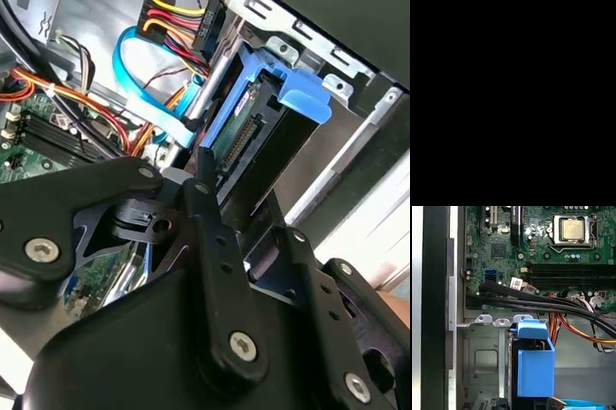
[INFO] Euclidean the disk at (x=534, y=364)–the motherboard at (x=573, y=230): 28 cm.
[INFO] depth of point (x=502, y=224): 35 cm.
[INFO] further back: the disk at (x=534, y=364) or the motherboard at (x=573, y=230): The motherboard.
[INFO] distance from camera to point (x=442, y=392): 18 cm.
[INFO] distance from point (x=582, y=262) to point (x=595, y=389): 19 cm.
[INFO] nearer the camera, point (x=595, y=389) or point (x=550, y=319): Point (x=550, y=319).
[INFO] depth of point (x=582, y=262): 35 cm.
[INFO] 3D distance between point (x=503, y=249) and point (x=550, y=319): 13 cm.
